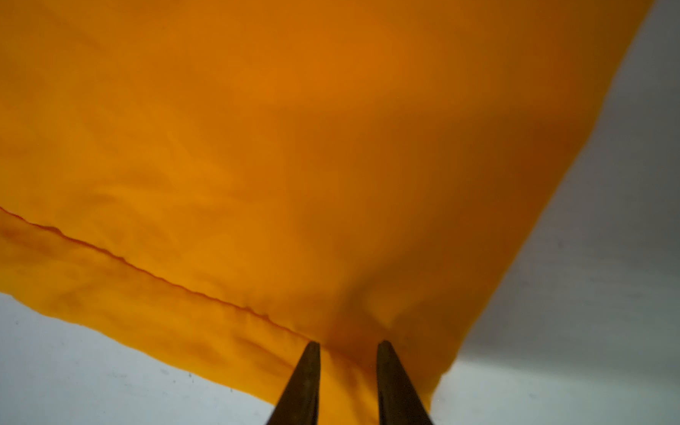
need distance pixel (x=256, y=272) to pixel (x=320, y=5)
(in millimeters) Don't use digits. ninety-one millimetres
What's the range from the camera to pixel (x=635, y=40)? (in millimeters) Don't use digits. sixty-eight millimetres
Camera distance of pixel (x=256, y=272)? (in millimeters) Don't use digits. one hundred seven millimetres
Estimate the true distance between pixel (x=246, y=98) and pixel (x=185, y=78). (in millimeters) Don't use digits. twenty-three millimetres
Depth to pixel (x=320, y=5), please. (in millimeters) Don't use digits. seventy-seven millimetres
